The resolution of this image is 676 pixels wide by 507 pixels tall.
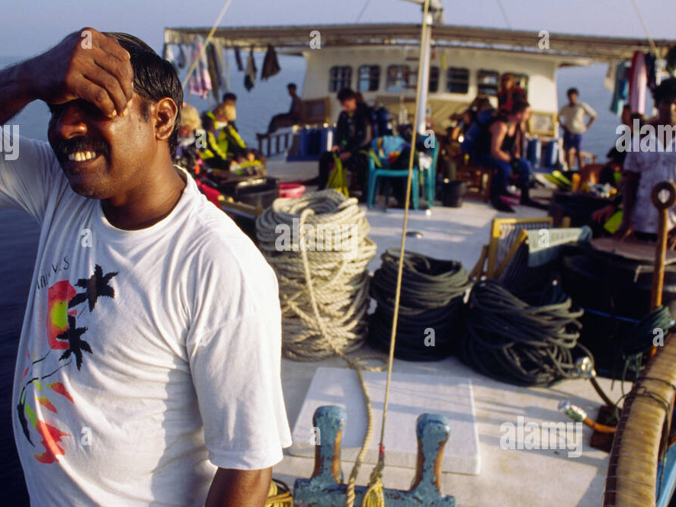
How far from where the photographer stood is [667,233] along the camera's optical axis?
16.2ft

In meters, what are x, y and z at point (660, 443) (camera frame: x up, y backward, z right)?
(-0.78, -2.72, 1.33)

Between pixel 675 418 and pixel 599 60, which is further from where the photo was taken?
pixel 599 60

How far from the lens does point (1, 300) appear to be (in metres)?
10.3

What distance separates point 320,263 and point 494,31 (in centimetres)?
884

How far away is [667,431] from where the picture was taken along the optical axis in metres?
2.86

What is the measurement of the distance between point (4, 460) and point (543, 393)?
5.06 meters

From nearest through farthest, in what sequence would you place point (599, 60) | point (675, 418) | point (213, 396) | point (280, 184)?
point (213, 396), point (675, 418), point (280, 184), point (599, 60)

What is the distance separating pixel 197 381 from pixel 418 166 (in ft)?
25.8

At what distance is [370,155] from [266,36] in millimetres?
5686

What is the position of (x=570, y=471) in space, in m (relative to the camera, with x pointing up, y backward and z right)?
(-1.14, -3.43, 1.22)

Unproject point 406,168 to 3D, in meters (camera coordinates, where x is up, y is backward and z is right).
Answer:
(1.12, -8.69, 0.90)

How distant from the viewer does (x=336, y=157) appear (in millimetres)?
9515

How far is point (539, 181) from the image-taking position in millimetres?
11942

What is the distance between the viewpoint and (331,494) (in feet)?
9.52

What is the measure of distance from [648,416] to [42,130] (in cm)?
2582

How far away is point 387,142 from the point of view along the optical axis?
9.07 m

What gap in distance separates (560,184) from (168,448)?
892cm

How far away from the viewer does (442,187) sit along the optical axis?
386 inches

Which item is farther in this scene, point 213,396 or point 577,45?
point 577,45

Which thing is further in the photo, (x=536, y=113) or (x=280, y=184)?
(x=536, y=113)

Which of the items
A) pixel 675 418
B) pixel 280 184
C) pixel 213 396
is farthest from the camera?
pixel 280 184

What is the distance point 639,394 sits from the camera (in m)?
2.73
